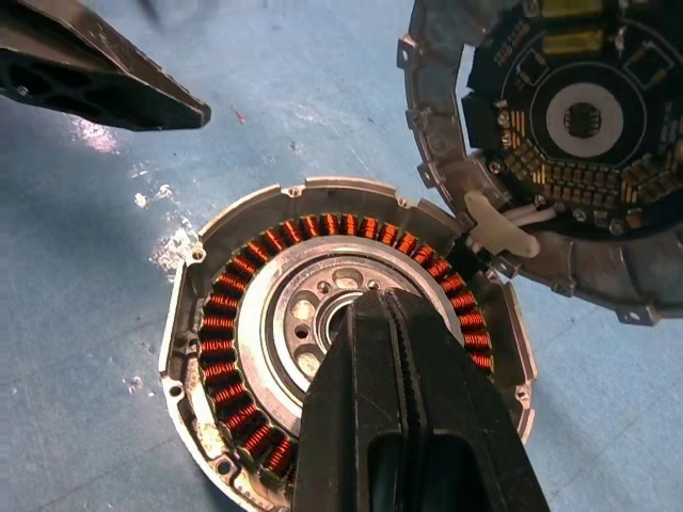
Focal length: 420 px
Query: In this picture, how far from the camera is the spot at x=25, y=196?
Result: ~14.6 cm
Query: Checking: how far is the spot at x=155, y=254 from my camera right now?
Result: ~14.3 cm
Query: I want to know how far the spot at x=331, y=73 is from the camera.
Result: ~21.1 cm
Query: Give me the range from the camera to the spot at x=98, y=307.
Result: ~13.1 cm
